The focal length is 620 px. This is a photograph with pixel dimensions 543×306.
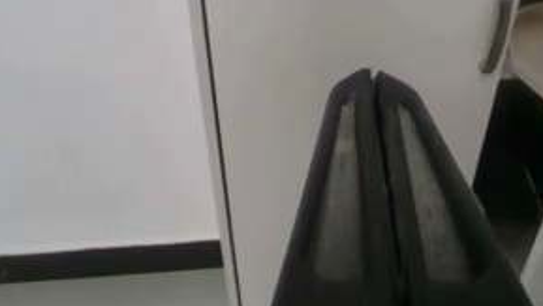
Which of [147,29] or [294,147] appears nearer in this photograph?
[294,147]

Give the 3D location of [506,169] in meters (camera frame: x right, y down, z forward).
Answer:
(0.294, 0.021, 0.754)

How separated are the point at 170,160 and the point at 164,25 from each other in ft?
0.746

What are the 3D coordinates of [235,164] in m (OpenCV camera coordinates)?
(-0.029, 0.009, 0.531)

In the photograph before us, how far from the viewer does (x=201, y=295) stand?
1.049 meters

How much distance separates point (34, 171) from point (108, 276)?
0.251 m

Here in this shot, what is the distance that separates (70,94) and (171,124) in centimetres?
13.6

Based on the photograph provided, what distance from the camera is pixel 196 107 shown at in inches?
33.27

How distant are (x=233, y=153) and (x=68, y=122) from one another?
0.412 m

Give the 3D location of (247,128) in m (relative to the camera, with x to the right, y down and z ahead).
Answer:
(-0.019, -0.020, 0.505)

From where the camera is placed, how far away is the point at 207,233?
1025 millimetres

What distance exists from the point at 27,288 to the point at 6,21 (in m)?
0.508

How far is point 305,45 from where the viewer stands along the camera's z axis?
1.492 ft

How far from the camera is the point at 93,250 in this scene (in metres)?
1.031

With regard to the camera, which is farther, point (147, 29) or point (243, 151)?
point (147, 29)

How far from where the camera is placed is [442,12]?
447 millimetres

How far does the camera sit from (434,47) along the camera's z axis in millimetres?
469

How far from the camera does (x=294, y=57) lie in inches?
18.13

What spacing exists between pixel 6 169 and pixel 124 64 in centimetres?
26.0

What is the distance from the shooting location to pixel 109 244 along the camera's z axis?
103.2 centimetres

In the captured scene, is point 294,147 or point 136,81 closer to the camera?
point 294,147
